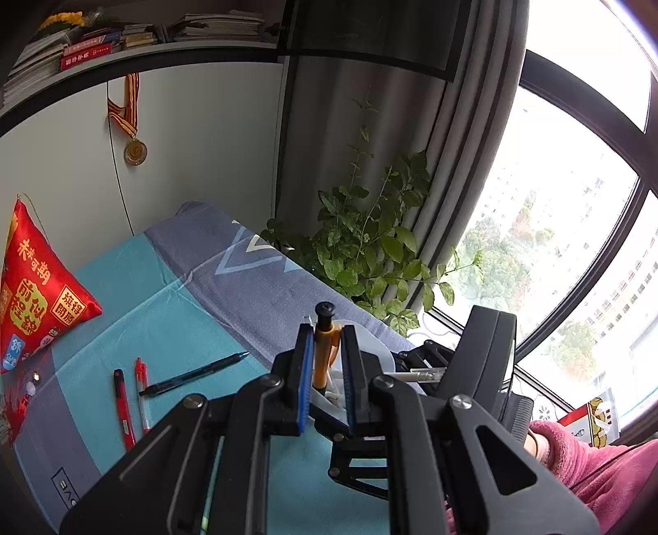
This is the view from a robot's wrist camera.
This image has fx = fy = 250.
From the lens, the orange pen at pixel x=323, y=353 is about 13.1 cm away.
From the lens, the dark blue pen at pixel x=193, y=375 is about 22.5 cm away.
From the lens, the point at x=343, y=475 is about 12.4 cm away.
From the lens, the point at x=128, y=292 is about 28.1 cm away.
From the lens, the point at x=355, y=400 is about 7.5 cm away.
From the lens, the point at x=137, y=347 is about 23.1 cm away.
